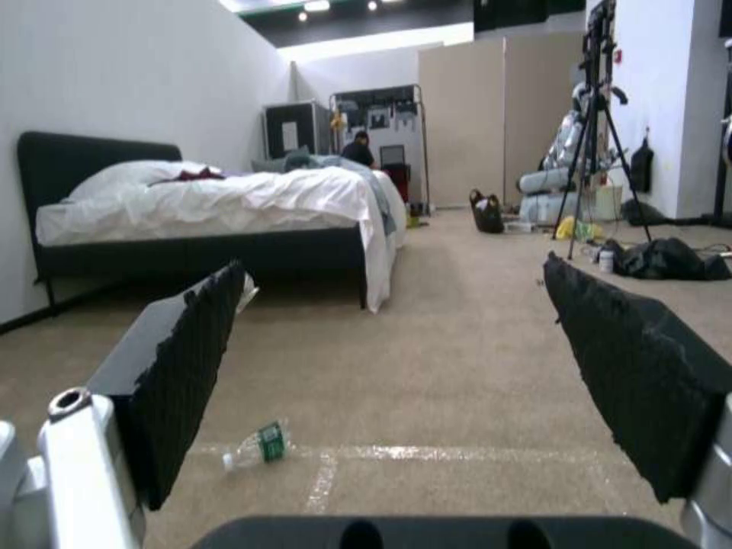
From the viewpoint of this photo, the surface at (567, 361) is 50.3 inches away.
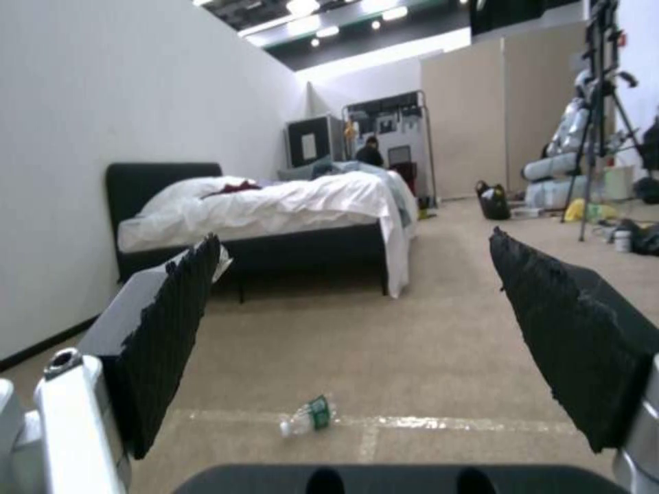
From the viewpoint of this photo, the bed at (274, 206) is 82.1 inches away.
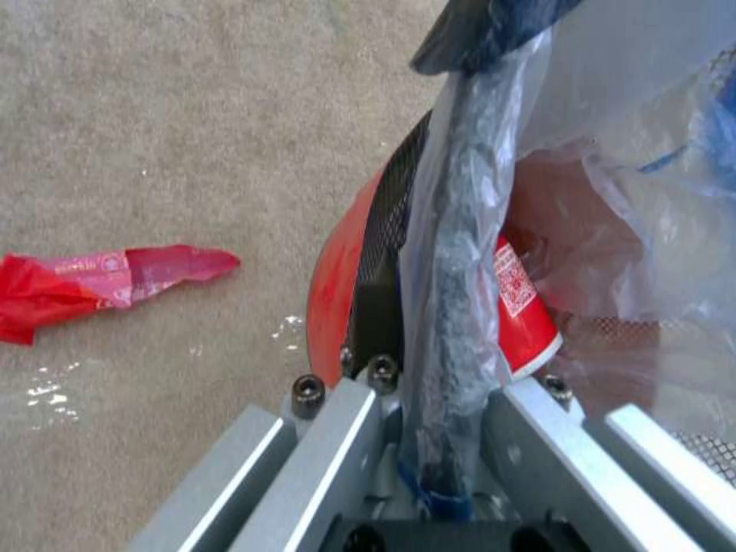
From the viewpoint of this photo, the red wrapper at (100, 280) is 14.1 inches away.
